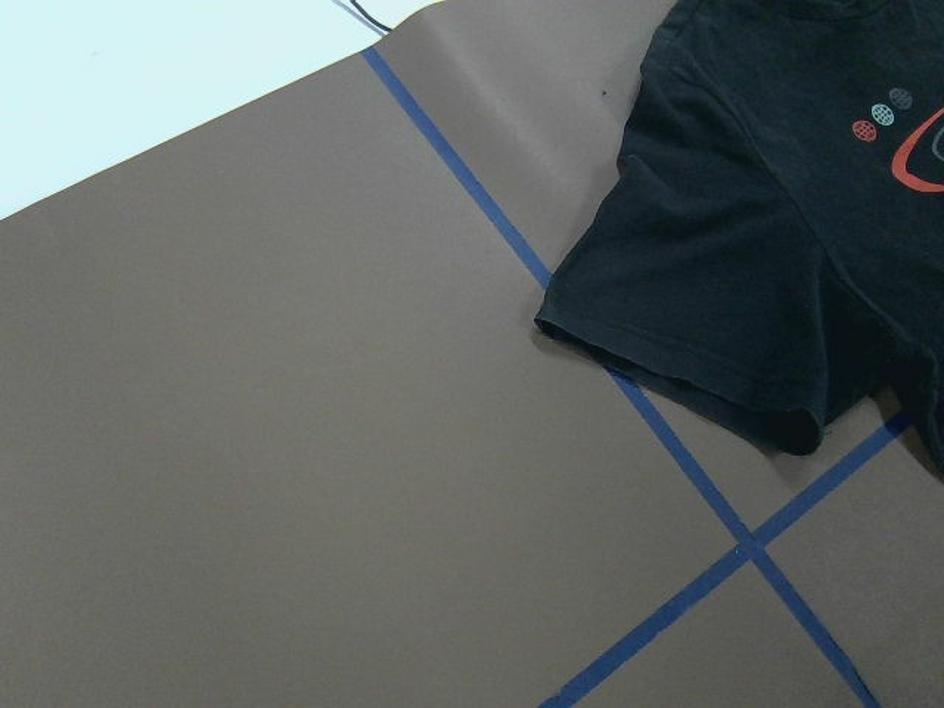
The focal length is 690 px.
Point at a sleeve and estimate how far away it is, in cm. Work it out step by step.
Pixel: (699, 286)
Edge pixels: (606, 199), (885, 342)
Apparent size = √((885 − 606)² + (342 − 199)²) = 314 px
Actual size ≈ 18.9 cm
Depth = focal length × actual size / apparent size = 690 × 18.9 / 314 = 41.5 cm
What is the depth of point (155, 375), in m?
0.386
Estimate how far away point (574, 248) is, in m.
0.427
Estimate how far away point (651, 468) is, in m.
0.390
